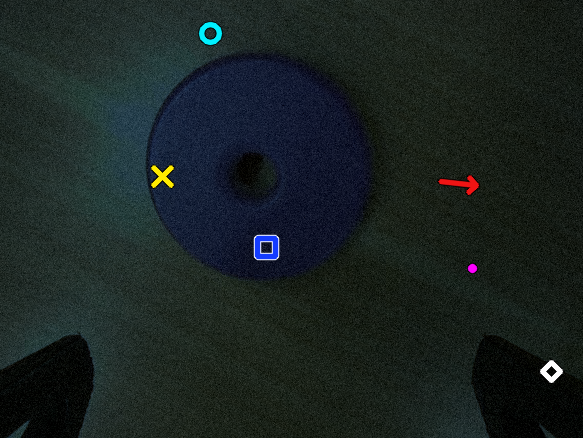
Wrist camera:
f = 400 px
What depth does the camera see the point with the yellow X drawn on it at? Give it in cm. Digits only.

13.5

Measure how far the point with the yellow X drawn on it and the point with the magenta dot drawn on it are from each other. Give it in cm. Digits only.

11.9

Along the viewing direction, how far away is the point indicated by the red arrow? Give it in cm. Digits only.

14.4

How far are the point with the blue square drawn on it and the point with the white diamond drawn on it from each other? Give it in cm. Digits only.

8.8

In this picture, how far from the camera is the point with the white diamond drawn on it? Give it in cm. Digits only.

7.3

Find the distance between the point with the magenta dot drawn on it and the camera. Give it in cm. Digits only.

15.2

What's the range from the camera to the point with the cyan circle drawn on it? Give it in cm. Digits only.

13.7

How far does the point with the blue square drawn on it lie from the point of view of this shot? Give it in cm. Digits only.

13.9

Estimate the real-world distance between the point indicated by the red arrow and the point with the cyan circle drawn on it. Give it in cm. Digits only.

10.8

